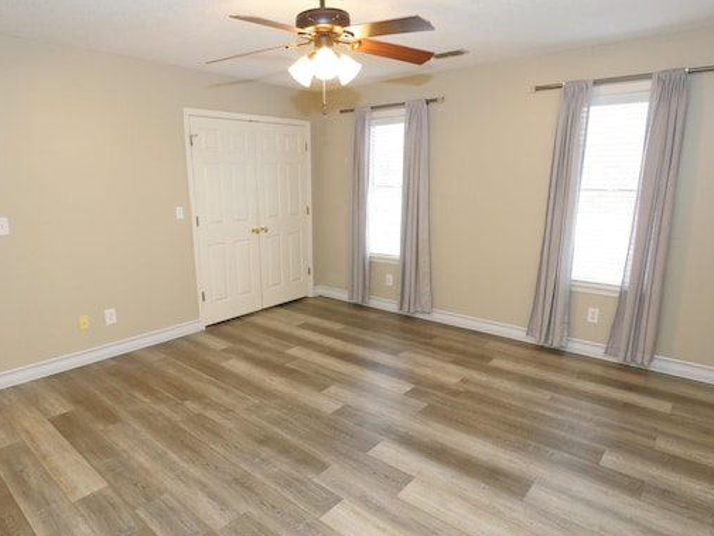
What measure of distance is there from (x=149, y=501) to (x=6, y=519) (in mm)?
632

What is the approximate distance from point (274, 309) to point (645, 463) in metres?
3.80

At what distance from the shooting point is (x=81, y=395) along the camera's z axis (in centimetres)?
305

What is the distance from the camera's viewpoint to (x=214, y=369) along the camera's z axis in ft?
11.5

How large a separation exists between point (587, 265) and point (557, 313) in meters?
0.48

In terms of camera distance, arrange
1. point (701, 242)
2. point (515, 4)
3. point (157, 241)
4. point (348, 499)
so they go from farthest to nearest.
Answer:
point (157, 241), point (701, 242), point (515, 4), point (348, 499)

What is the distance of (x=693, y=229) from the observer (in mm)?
3331

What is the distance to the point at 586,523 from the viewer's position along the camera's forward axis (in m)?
2.02

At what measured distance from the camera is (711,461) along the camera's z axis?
98.4 inches

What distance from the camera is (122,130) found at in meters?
3.60

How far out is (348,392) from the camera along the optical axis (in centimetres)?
318

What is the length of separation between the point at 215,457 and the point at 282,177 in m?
3.44

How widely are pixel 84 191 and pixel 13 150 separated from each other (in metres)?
0.54

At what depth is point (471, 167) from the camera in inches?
168

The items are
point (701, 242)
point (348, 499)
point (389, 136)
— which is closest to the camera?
point (348, 499)

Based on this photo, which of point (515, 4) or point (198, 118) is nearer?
point (515, 4)

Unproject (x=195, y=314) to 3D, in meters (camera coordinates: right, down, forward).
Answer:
(-1.68, 0.49, 4.37)

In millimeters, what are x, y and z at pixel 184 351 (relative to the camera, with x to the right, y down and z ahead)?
(-1607, 775, 3889)

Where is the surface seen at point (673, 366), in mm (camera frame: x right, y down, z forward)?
(2501, 788, 3550)

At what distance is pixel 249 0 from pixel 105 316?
2811 mm

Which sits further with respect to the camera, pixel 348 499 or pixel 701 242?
pixel 701 242

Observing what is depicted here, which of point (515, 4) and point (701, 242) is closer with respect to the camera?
point (515, 4)

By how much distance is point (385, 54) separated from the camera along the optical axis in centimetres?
234
